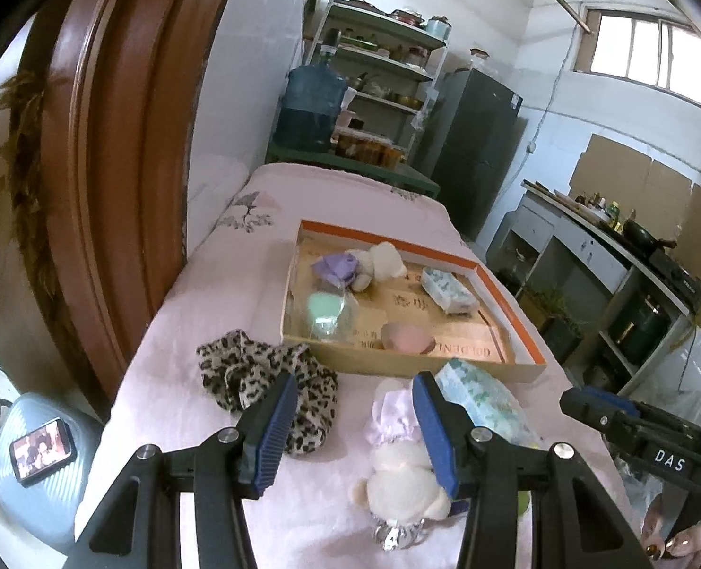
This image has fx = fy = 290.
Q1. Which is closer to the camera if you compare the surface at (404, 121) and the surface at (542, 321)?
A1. the surface at (542, 321)

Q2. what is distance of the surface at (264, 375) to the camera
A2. 0.18m

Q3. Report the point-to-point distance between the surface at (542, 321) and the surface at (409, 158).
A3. 1.76m

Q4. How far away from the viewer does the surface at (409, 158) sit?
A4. 2.34m

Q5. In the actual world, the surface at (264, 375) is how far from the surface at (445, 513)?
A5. 0.14m

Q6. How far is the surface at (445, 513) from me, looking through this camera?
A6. 0.12m

